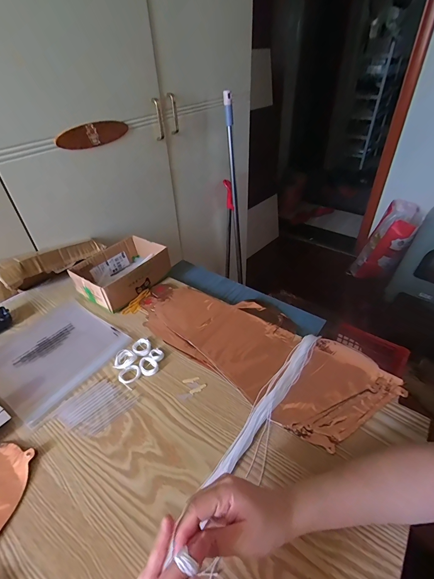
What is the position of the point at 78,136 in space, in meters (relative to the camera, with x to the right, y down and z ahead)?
(-0.325, -0.358, 0.681)

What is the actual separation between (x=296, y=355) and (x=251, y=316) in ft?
0.443

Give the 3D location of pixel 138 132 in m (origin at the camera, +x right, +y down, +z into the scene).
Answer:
(-0.219, -0.434, 0.806)

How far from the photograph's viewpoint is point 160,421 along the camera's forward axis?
0.428 metres

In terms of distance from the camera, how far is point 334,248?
2.531m

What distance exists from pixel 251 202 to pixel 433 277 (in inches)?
56.75

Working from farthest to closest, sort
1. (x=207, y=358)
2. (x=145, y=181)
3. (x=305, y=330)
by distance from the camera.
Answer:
(x=145, y=181), (x=305, y=330), (x=207, y=358)

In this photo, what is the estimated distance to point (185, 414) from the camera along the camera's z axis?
43.7cm

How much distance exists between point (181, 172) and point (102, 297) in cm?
87.8

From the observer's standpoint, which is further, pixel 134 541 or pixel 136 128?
pixel 136 128

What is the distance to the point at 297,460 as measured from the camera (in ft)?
1.256

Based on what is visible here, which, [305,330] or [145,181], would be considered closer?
[305,330]

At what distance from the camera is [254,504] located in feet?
0.858

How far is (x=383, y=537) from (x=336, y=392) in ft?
0.587

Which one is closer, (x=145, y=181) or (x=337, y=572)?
(x=337, y=572)

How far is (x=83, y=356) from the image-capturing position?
52.8cm

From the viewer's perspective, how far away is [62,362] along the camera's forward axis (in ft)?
1.706

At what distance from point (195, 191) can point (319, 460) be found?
3.921 feet

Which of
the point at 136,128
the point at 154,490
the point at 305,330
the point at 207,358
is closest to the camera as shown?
the point at 154,490

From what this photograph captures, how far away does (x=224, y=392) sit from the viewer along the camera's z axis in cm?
46.2

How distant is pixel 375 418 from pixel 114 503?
1.211ft

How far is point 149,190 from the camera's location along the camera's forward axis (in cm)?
91.3

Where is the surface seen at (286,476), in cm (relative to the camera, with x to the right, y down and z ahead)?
(8.8, 23.8, 37.0)
